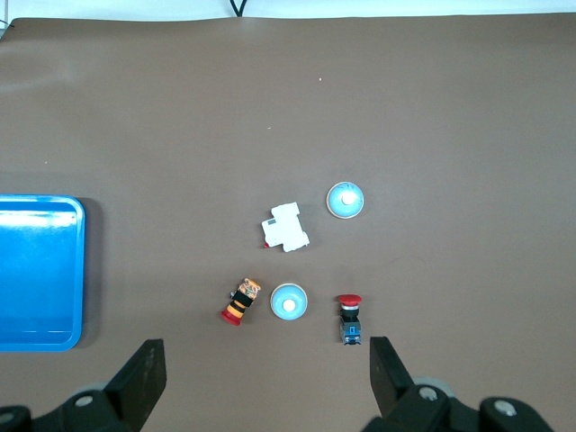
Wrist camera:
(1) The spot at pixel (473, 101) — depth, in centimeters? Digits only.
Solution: 62.5
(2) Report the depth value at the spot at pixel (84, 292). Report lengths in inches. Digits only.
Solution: 24.0
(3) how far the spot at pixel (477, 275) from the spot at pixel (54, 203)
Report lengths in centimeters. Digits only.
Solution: 74.8
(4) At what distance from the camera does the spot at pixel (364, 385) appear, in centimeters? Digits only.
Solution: 61.0
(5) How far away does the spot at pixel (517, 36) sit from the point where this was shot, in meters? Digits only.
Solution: 0.630
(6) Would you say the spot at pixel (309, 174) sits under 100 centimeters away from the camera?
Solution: yes
